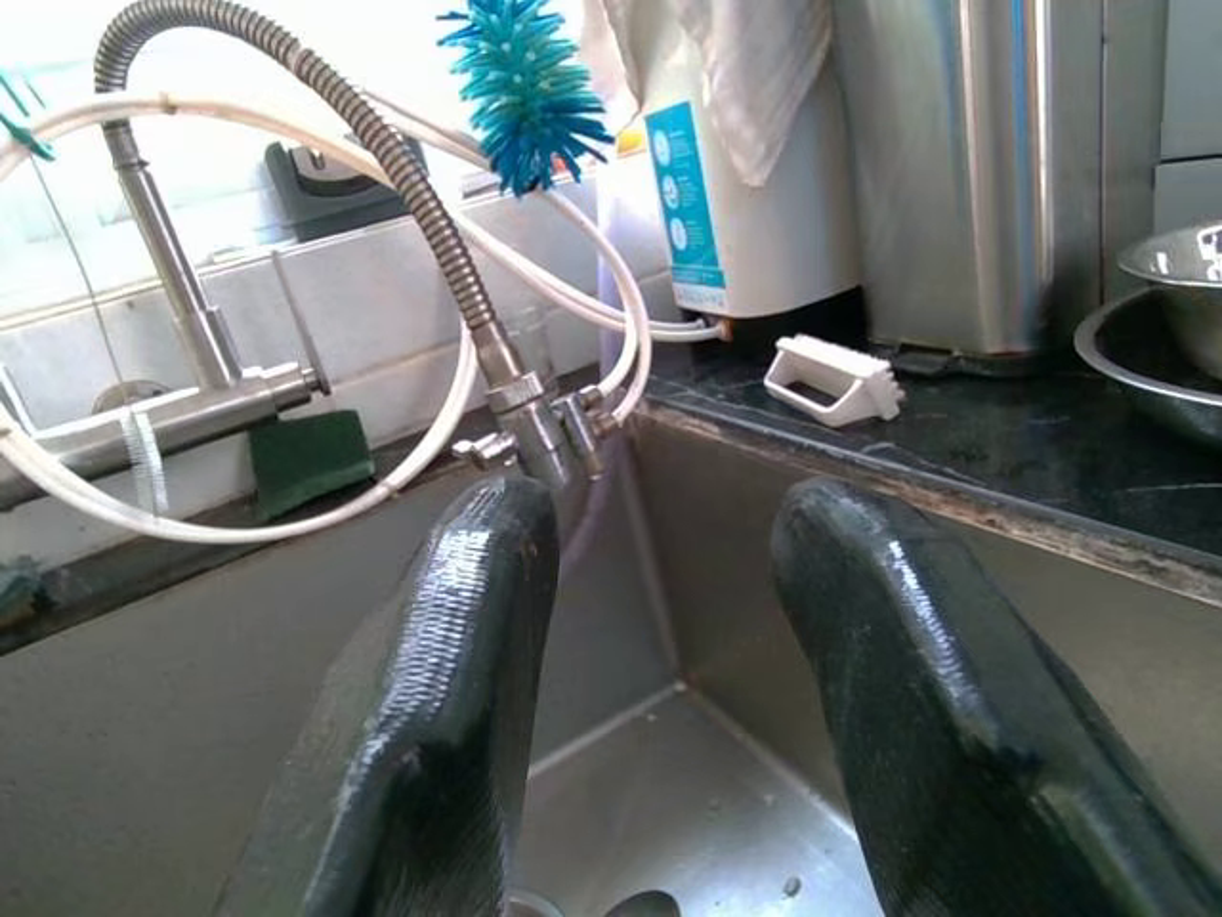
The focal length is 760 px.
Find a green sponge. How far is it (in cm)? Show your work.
Position in the image: (308, 463)
Endpoints: (254, 476), (365, 441)
Apparent size = √((365 - 254)² + (476 - 441)²) = 116 px
Actual size ≈ 6.2 cm
Distance = focal length × actual size / apparent size = 760 × 6.2 / 116 = 40.6 cm
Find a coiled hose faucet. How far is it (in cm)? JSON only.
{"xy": [503, 363], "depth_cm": 31.3}
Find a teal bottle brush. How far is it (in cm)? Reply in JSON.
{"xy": [520, 86], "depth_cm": 31.1}
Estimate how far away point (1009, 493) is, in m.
0.253
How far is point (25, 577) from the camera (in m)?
0.360
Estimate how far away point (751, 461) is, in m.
0.356
